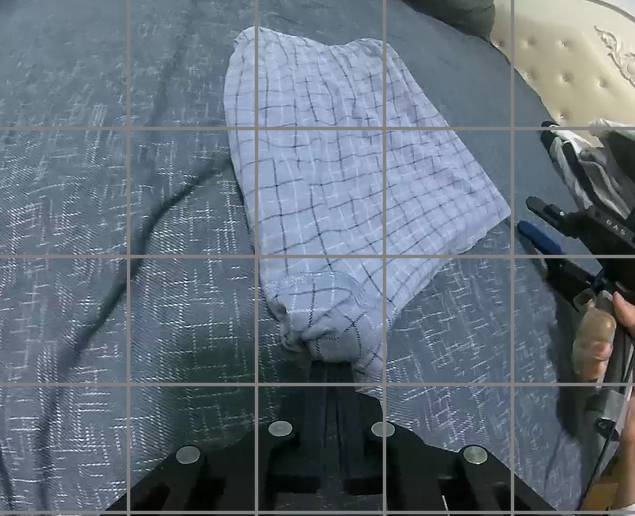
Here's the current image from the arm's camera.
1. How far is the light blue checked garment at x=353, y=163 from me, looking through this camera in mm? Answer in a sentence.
Relative to the camera, the light blue checked garment at x=353, y=163 sits at a depth of 191 millimeters.
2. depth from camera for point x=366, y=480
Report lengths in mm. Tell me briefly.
Measured from the camera, point x=366, y=480 is 56 millimeters away.
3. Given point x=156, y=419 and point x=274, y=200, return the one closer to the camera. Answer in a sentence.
Out of point x=156, y=419 and point x=274, y=200, closest to the camera is point x=156, y=419.
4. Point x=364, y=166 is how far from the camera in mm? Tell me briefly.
Along the camera's viewing axis, point x=364, y=166 is 193 millimeters out.
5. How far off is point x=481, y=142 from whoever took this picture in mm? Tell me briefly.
From the lens, point x=481, y=142 is about 321 millimeters away.
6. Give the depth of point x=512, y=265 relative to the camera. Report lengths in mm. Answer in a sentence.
The estimated depth of point x=512, y=265 from the camera is 233 millimeters.
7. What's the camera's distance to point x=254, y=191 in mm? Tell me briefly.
Point x=254, y=191 lies at roughly 151 millimeters from the camera.
